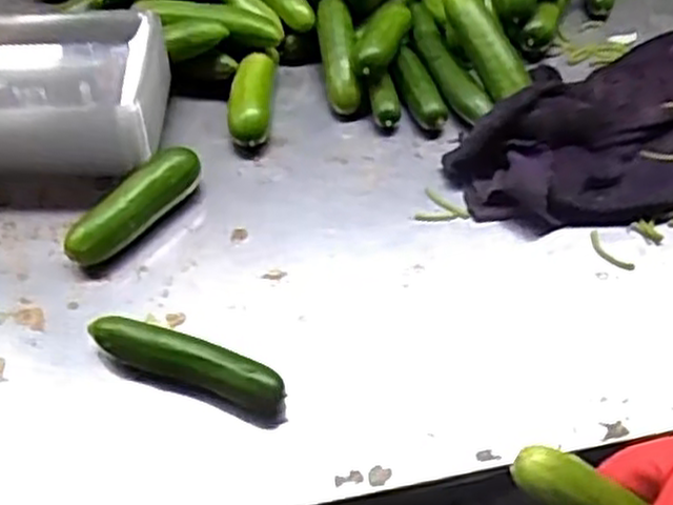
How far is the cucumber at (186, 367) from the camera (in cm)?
51.5
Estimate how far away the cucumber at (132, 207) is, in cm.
59.1
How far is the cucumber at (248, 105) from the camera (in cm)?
65.4
